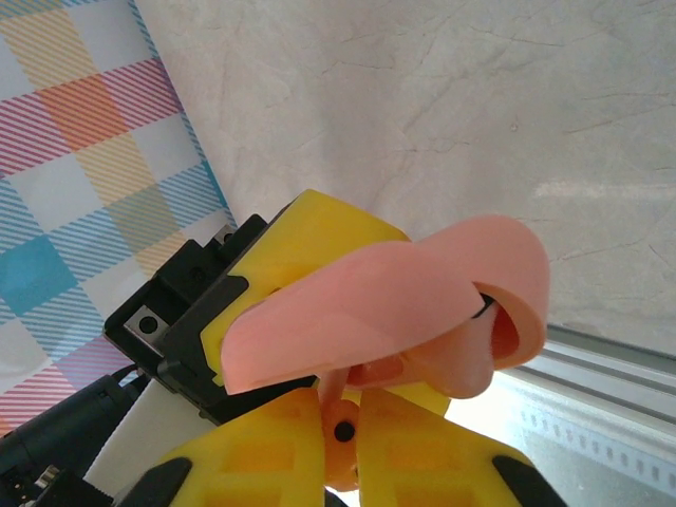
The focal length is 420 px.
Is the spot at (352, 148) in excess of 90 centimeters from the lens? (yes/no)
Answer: No
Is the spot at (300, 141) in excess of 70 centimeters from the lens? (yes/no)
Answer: No
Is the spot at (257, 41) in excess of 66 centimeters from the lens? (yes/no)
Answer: No
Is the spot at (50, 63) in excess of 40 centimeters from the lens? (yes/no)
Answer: Yes
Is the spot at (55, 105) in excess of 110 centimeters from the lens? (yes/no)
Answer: No
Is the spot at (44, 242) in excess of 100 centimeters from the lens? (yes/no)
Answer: No
